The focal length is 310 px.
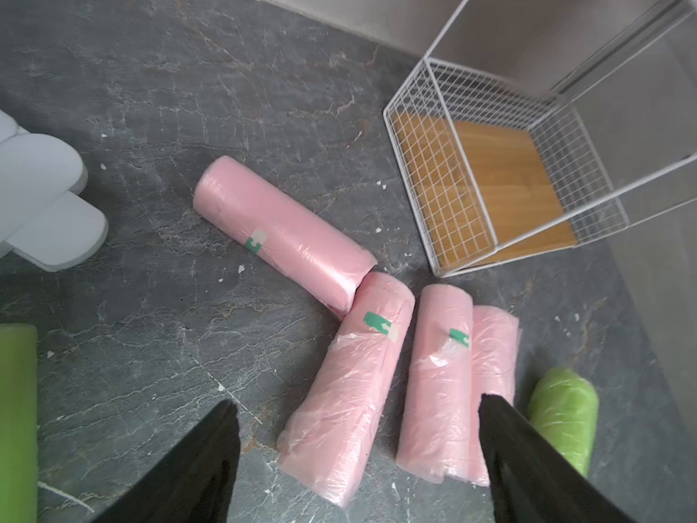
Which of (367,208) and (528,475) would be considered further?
(367,208)

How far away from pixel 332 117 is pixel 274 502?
1.031ft

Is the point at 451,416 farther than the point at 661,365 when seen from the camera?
No

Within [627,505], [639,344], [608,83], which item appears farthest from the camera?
[608,83]

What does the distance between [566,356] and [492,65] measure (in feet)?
1.489

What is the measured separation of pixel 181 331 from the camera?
21.2 centimetres

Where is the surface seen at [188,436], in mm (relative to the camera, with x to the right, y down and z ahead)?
(-41, 42, 84)

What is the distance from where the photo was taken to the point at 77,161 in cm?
18.8

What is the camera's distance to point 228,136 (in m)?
0.268

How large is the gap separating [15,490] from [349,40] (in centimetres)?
44.9

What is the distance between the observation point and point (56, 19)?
0.768ft

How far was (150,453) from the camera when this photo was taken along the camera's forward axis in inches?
7.43

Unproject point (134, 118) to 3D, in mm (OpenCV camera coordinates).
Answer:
(-162, -103, 238)

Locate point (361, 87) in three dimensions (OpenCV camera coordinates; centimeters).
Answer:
(1.6, -19.7, 36.4)

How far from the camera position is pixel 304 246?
22.3 cm

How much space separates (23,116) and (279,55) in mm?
215

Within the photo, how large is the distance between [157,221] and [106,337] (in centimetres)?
7.6

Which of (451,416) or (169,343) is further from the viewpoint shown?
(451,416)

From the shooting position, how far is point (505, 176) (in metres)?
0.423

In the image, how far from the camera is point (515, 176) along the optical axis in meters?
0.434

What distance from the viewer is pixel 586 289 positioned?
449 mm

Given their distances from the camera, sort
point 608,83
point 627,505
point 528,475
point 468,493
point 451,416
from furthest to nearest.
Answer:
point 608,83, point 627,505, point 468,493, point 451,416, point 528,475

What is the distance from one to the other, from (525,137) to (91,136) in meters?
0.547
